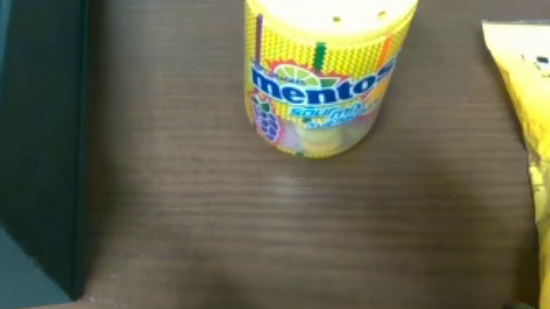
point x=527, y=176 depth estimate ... 23 centimetres
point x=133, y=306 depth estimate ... 19 centimetres
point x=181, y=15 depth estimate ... 27 centimetres
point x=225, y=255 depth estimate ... 20 centimetres
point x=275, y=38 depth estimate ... 17 centimetres
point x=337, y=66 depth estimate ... 17 centimetres
